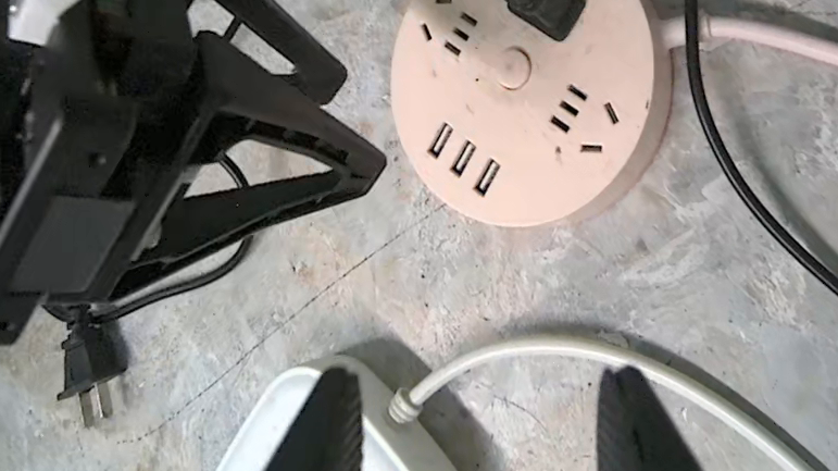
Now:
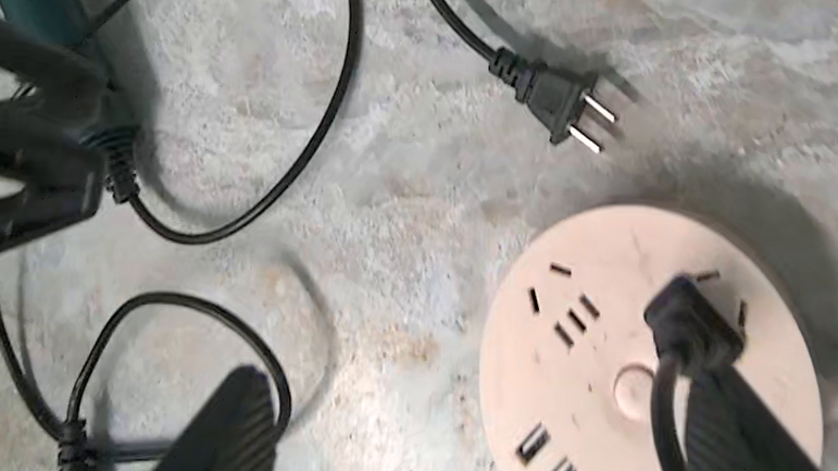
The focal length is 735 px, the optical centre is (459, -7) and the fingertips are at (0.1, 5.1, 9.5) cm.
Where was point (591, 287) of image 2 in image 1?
[468, 4]
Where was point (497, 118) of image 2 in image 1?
out of view
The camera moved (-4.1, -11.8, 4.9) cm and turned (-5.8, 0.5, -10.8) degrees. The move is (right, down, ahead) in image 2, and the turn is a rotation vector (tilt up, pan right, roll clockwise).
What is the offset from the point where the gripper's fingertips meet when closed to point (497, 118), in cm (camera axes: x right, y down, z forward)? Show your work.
Same point in image 1: out of view, so can't triangulate
Estimated depth ≈ 30.2 cm
Right of the camera ≈ 1.5 cm
Down from the camera ≈ 4.8 cm
Offset = (right, down, depth) − fingertips = (1.5, 4.8, 30.2) − (0.1, 5.1, 9.5) = (1.4, -0.3, 20.7) cm
If I closed now, would that point be between the fingertips? no
